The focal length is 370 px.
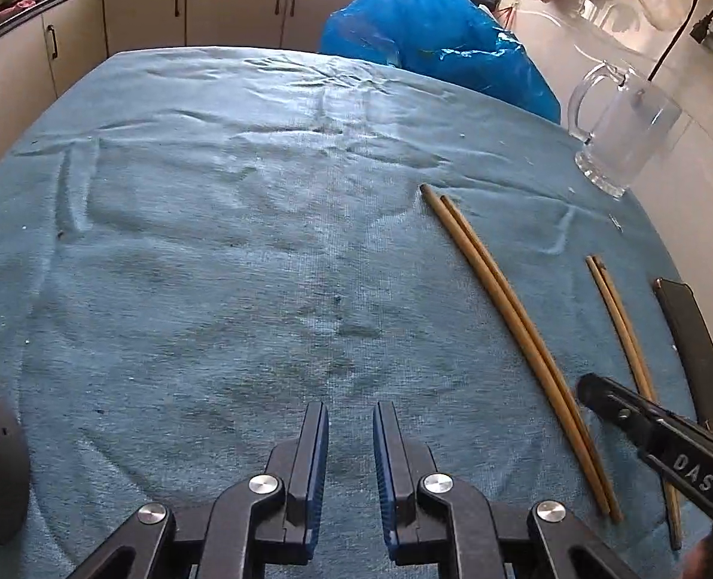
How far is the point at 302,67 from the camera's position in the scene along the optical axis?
1.117 ft

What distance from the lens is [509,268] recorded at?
22.7 cm

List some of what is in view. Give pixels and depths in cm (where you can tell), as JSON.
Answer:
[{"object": "black phone", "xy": [697, 353]}, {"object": "blue plastic bag", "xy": [433, 54], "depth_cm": 45.0}, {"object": "glass mug", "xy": [624, 139]}]

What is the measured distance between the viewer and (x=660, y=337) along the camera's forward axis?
235 mm

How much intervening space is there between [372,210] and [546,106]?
53.4 centimetres

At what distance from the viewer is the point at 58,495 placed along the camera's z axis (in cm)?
9.5

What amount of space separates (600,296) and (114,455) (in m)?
0.318

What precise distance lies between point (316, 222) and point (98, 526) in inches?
7.48

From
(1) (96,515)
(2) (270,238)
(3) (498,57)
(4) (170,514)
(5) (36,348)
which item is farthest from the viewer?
(3) (498,57)

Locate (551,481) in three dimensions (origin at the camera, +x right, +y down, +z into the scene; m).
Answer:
(0.099, 0.095, 0.148)

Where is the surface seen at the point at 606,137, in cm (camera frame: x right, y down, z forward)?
(28.8, -18.3, 32.8)

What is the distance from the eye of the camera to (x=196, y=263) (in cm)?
17.6

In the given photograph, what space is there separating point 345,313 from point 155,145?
189 mm

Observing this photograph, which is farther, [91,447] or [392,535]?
[91,447]

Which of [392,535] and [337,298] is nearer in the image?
[392,535]

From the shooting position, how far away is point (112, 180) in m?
0.197

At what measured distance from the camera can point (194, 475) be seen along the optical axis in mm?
120

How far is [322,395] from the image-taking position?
0.152m
